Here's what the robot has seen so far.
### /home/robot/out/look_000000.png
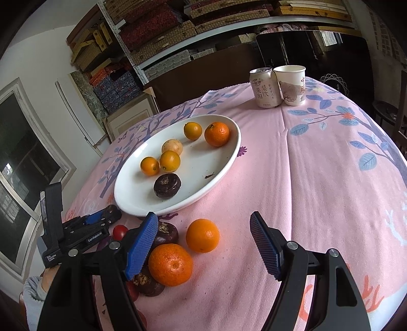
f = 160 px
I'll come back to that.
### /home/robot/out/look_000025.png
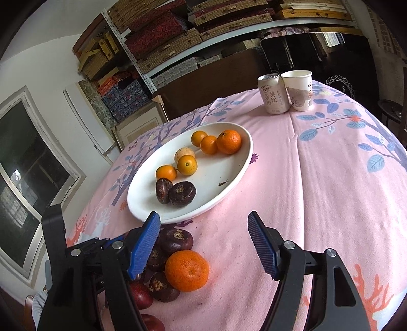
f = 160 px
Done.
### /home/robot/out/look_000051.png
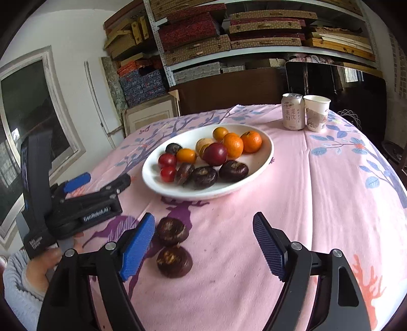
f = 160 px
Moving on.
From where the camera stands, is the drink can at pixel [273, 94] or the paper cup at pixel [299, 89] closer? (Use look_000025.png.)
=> the paper cup
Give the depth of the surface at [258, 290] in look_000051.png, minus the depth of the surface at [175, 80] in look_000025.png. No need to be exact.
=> -36 in
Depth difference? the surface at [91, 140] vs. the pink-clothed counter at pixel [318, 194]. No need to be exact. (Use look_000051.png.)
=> 37 in
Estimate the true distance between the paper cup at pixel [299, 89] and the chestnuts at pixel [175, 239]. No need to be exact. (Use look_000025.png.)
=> 14 in
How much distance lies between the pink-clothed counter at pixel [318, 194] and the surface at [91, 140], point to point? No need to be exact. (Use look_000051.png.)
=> 61 in
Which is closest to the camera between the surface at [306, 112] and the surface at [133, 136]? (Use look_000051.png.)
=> the surface at [306, 112]
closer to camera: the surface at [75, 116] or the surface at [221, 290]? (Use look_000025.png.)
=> the surface at [221, 290]
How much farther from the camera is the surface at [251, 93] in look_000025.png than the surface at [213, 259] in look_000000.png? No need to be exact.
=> 13 in
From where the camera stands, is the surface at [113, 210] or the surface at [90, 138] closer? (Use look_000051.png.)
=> the surface at [113, 210]
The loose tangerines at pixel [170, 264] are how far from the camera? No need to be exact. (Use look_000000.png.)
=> 5 in
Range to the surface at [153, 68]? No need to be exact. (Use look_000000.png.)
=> 39 in
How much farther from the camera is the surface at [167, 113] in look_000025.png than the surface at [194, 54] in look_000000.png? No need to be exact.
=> 11 in
